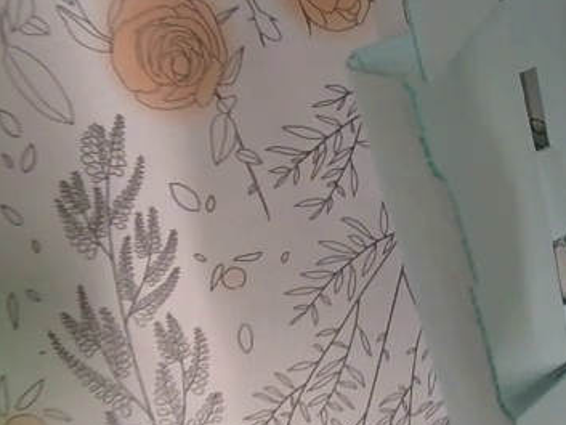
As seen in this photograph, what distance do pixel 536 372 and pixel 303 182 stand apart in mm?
86

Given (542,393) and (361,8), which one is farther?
(542,393)

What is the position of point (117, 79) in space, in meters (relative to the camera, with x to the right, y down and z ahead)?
(-0.038, -0.031, 0.152)

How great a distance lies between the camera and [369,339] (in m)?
0.17

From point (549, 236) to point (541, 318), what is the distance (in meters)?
0.02

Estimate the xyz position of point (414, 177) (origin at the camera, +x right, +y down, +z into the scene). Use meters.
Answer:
(0.034, -0.009, 0.157)

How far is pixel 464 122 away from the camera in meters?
0.15

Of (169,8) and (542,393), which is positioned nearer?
(169,8)

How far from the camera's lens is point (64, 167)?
0.16m

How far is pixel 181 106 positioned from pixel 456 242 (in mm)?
77

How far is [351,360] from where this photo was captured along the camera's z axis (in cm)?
16.7

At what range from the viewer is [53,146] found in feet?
0.51

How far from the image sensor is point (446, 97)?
0.15 m

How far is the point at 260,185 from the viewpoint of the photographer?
157mm

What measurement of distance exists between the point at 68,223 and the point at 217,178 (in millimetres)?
37

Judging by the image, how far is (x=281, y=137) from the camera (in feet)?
0.51

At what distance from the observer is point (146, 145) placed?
6.11 inches

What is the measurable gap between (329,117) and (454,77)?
1.29 inches

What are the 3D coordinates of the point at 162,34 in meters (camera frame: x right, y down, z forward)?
(-0.027, -0.041, 0.150)
